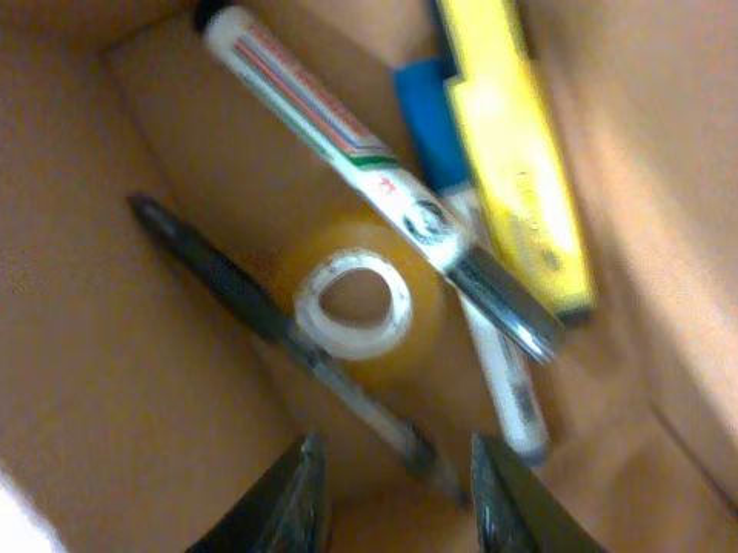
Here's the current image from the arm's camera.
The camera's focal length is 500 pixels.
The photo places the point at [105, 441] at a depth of 10.9 centimeters.
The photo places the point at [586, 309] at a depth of 16.2 centimeters.
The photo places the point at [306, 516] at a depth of 7.9 centimeters.
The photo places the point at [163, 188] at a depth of 16.6 centimeters.
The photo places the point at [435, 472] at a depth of 18.4 centimeters.
